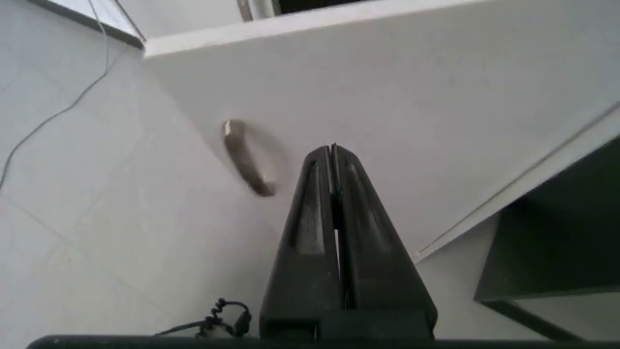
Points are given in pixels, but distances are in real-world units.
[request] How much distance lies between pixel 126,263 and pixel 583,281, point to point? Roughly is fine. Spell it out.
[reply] one hundred thirteen centimetres
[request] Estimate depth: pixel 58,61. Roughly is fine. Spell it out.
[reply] one hundred thirty-nine centimetres
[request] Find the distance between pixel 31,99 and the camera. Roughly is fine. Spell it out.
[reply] one hundred thirty-three centimetres
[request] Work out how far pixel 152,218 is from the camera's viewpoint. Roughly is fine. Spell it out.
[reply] one hundred three centimetres
